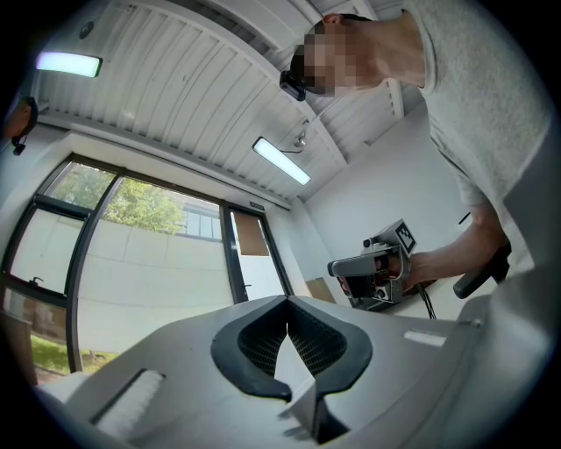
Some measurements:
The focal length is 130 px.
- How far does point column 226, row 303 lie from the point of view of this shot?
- That's 1.269 m.
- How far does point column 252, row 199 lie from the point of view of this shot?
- That's 2.418 m.
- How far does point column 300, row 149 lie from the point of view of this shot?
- That's 2.167 m.
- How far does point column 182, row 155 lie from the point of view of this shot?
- That's 1.447 m.
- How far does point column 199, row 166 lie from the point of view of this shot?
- That's 1.616 m.
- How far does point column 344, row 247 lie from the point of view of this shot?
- That's 2.320 m.
